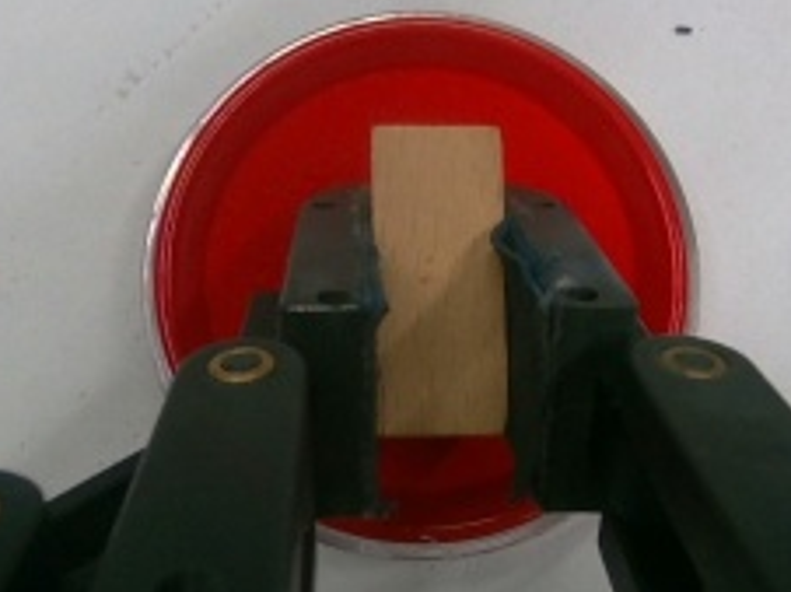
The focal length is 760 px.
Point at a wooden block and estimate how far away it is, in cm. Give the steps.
Pixel: (435, 162)
Edges: (436, 126), (442, 431)
Size in pixels = √((442 − 436)² + (431 − 126)²) = 305 px
Actual size ≈ 3.4 cm
Depth = focal length × actual size / size in pixels = 760 × 3.4 / 305 = 8.5 cm
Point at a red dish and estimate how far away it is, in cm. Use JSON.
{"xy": [407, 68], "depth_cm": 11.5}
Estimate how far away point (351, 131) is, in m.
0.115
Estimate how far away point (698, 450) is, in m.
0.064
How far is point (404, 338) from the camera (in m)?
0.084
